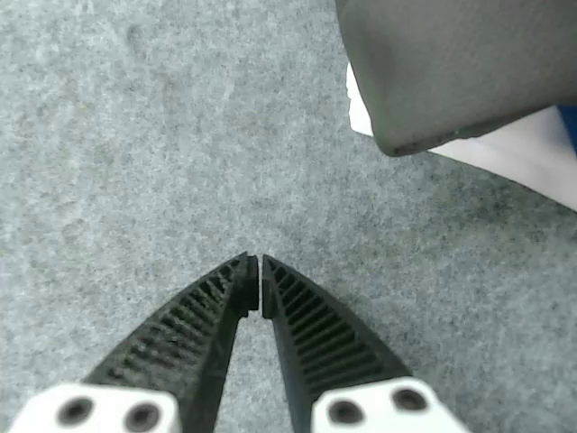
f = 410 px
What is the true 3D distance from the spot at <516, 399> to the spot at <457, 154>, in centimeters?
7.4 cm

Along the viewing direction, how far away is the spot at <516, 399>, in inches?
4.7 in

